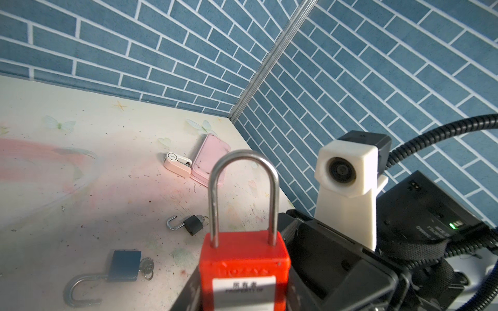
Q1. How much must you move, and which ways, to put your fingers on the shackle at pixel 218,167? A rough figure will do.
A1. I'd say 0 inches to the left, 2 inches up and 0 inches forward.

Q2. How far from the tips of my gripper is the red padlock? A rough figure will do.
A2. The gap is 1 inch.

